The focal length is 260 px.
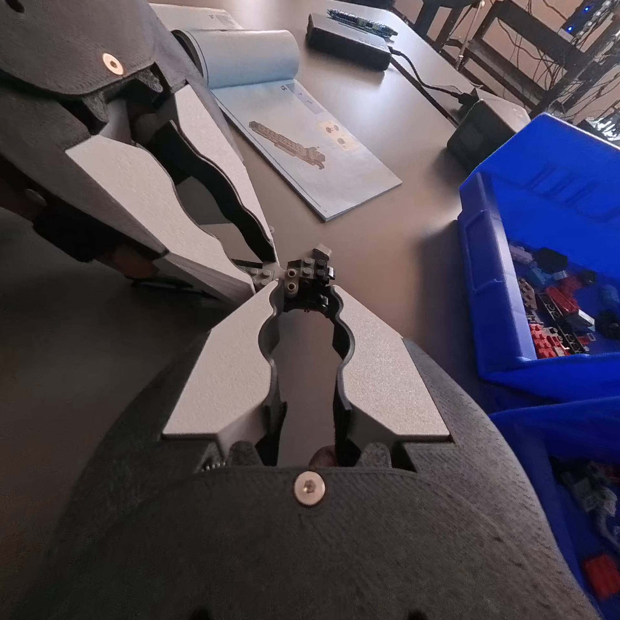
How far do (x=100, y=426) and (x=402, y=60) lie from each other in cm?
65.9

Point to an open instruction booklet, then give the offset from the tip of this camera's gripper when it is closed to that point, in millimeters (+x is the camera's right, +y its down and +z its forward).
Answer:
(318,157), offset (11, -146, 121)

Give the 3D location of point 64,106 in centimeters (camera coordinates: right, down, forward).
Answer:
(-8.2, -6.8, 8.7)

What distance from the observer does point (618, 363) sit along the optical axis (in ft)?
0.406

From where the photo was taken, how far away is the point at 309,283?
0.151 m

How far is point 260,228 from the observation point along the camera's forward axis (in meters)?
0.154

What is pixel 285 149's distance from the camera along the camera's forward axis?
264mm

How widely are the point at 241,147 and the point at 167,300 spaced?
175mm

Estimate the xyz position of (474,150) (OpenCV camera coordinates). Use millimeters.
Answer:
(208, -202, 330)

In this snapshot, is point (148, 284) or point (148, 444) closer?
point (148, 444)

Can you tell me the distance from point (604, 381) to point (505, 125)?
299 mm

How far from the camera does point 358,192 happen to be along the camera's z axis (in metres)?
0.267

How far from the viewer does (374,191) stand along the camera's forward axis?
27.4cm

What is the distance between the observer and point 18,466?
11.7 centimetres

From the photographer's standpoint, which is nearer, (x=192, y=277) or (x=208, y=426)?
(x=208, y=426)

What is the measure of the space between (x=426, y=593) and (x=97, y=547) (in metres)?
0.054

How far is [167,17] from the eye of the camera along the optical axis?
313mm

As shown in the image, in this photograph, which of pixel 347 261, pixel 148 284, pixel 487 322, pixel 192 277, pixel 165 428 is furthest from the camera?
pixel 347 261
